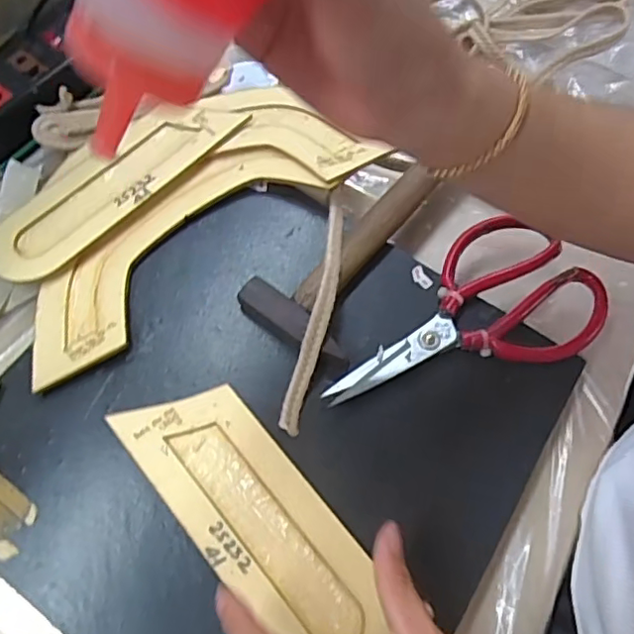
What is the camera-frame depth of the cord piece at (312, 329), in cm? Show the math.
Edges: (342, 194), (288, 434)
Actual size parallel to the image plane ≈ 15.7 cm
Apparent size = sqrt((342 - 288)^2 + (434 - 194)^2) = 246 px
Focal length ≈ 590 px
Distance = focal length * actual size / apparent size = 590 * 15.7 / 246 = 37.7 cm
